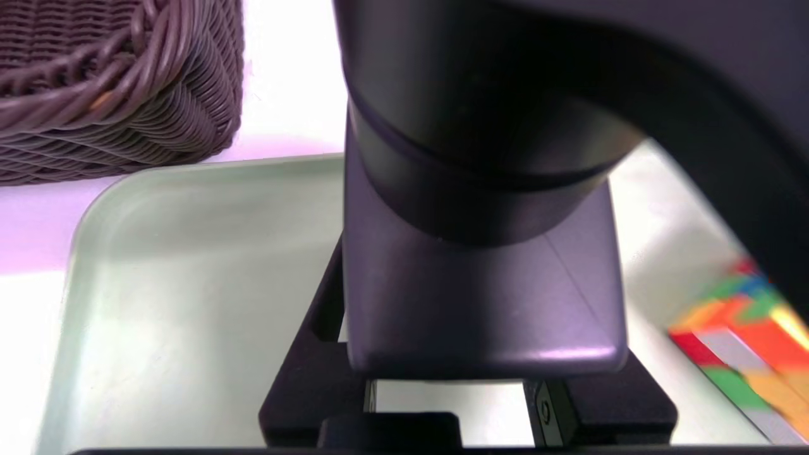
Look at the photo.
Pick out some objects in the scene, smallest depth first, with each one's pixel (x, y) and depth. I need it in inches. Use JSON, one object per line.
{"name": "brown wicker basket", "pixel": [89, 88], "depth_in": 4.1}
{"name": "colorful block puzzle", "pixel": [743, 335], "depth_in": 5.3}
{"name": "pale green tray", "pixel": [189, 289], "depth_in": 7.4}

